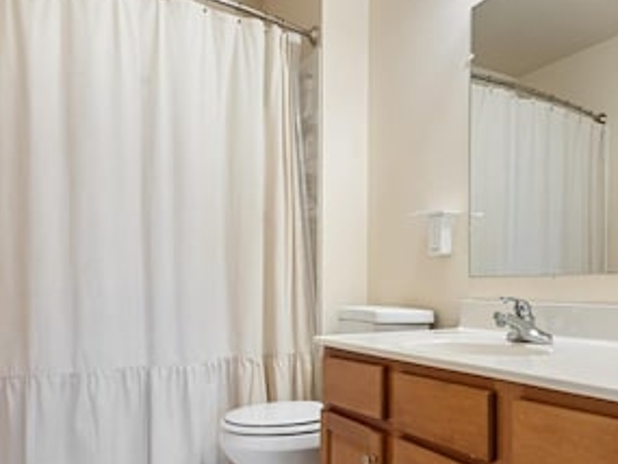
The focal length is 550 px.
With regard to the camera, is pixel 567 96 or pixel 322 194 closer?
pixel 567 96

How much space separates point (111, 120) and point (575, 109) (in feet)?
5.08

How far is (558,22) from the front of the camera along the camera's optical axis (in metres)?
1.49

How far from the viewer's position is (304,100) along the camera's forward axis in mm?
2479

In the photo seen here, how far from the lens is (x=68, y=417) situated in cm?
197

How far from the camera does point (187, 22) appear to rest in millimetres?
2242

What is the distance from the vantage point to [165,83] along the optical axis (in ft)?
7.17

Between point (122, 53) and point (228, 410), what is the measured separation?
1.34 meters

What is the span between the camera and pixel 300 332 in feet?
7.51

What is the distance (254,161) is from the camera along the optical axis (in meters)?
2.28

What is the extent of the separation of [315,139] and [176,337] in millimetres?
963

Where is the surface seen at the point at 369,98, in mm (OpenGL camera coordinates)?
(284, 564, -2397)

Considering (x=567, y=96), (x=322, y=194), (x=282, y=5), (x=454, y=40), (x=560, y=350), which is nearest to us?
(x=560, y=350)

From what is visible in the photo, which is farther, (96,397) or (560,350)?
(96,397)

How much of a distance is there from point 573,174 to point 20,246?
1734 millimetres

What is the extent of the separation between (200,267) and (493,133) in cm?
117

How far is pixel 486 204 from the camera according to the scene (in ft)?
5.61

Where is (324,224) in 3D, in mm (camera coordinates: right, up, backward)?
(85, 24, -2305)

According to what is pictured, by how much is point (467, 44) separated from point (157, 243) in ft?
4.23

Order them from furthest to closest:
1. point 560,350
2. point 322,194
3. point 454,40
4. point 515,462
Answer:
point 322,194
point 454,40
point 560,350
point 515,462

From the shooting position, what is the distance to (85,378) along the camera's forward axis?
199cm

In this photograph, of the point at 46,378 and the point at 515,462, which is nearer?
the point at 515,462

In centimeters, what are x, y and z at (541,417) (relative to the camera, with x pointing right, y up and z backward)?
(38, -30, -82)
